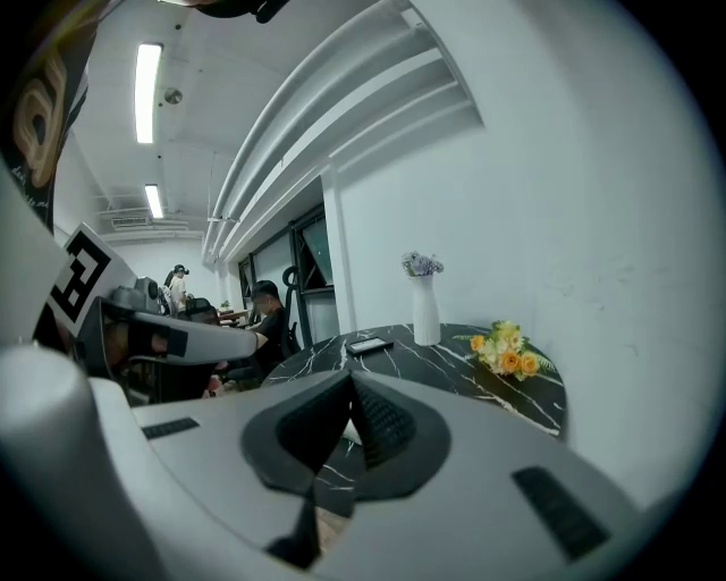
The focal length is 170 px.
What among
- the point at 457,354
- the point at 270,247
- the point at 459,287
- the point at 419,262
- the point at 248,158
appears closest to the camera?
the point at 457,354

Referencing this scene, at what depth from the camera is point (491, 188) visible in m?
0.552

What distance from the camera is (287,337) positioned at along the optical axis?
3.895ft

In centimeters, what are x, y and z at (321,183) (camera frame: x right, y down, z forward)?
(-27.5, -86.0, 123.9)

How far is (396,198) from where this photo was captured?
2.760 ft

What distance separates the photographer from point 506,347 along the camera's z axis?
27.8 centimetres

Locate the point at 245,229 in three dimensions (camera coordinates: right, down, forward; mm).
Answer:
(-1667, -903, 2249)

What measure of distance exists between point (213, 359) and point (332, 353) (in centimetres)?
52.3

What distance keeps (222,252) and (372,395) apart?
13.362ft

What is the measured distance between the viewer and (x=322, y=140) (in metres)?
0.998

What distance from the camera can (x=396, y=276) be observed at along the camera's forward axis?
0.897m

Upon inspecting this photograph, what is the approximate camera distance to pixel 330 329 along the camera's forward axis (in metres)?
1.755

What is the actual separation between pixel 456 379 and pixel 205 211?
4.280 metres

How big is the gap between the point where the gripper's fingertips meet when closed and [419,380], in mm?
334

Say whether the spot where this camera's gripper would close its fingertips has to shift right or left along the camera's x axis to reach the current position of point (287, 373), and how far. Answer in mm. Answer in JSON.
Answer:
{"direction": "left", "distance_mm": 198}

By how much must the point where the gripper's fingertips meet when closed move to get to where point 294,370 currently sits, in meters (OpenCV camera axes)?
(-0.183, 0.200, 0.378)

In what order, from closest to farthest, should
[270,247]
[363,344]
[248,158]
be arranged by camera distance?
[363,344] → [248,158] → [270,247]

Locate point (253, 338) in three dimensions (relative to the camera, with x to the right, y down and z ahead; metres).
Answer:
(-0.093, 0.045, 0.139)

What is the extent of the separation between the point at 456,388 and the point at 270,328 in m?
1.092

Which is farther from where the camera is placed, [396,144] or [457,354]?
[396,144]

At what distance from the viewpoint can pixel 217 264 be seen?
3.299 metres

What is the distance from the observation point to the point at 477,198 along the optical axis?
60.0cm

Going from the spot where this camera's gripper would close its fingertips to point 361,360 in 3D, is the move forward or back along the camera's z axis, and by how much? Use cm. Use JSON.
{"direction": "forward", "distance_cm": 40.9}

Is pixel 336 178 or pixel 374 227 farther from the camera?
pixel 336 178

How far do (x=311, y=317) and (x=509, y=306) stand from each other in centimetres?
181.6

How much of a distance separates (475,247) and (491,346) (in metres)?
0.495

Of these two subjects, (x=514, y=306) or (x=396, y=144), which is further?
(x=396, y=144)
